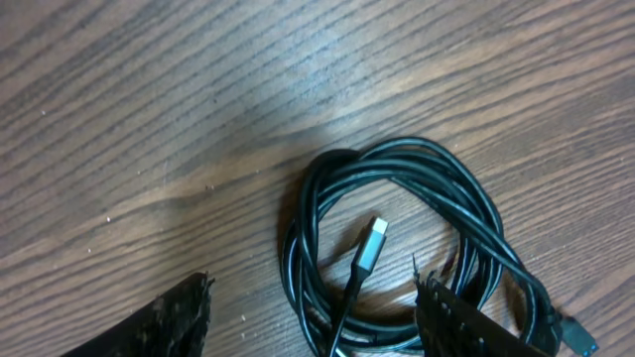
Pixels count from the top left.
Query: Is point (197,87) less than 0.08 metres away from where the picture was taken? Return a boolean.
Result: false
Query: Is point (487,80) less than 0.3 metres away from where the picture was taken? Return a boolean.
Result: true
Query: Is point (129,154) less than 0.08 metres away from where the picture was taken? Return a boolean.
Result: false
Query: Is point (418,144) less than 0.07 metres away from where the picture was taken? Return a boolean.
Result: false
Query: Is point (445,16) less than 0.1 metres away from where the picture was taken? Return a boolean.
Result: false
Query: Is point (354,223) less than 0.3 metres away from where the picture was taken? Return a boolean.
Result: true
